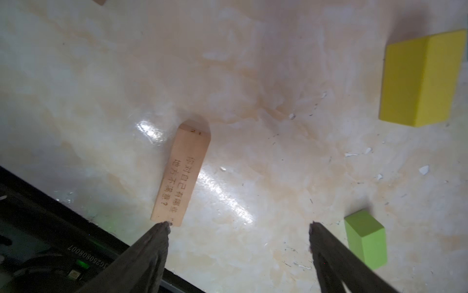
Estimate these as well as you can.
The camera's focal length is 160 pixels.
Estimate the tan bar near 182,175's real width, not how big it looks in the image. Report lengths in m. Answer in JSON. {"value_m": 0.024}
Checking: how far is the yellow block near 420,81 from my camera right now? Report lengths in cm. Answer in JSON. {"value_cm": 11.3}
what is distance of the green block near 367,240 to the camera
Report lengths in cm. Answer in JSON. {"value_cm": 15.4}
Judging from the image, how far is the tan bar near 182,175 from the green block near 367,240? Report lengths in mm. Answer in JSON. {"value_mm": 180}
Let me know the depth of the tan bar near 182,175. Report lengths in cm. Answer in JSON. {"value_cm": 12.3}
